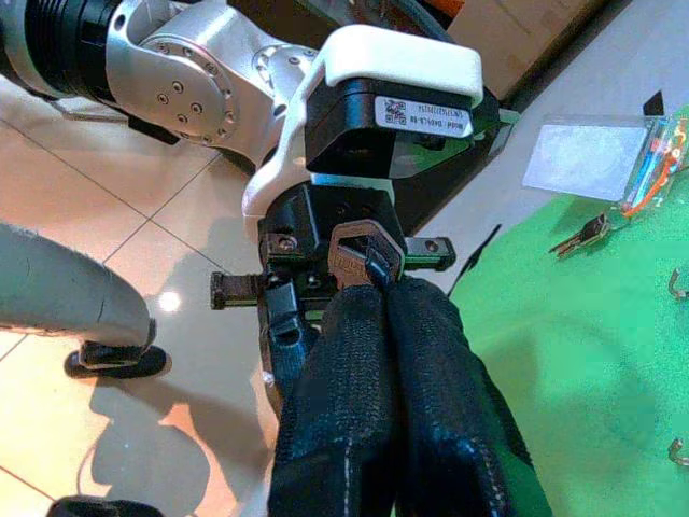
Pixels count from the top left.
So how far is the small metal key @ <362, 248> from the surface at <453, 128>? -> 42 millimetres
Depth of the surface at <65, 427> from the viewer? -> 723 millimetres
How do the surface at <96, 405> and the small metal key @ <362, 248> compare, which is closer to the camera? -> the small metal key @ <362, 248>
What's the distance to the surface at <322, 87> from the camera position? -> 119 millimetres
Estimate, in the real 3D scene, the distance from the surface at <231, 397> to the surface at <322, 87>. -> 813 millimetres
Who's closer to the camera, the surface at <453, 128> or the surface at <322, 199>? -> the surface at <453, 128>
Would you say the surface at <65, 190> sits under 400 millimetres away from the camera? Answer yes or no. -> no
I want to know how far the surface at <231, 397> is from the camera. -> 839 millimetres
